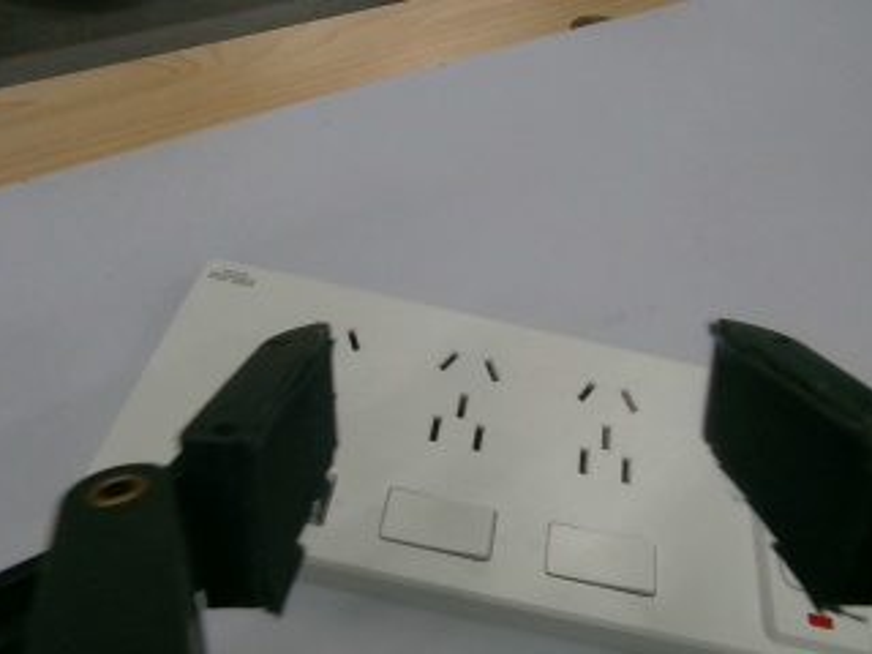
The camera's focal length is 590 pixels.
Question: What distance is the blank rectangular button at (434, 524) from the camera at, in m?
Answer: 0.156 m.

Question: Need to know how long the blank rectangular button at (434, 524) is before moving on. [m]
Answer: 0.029 m.

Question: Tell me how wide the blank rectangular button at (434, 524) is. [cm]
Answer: 1.2 cm.

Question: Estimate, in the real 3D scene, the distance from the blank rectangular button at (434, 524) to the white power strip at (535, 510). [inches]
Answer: 1.1 in.

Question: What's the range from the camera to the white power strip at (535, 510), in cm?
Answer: 16.2 cm.

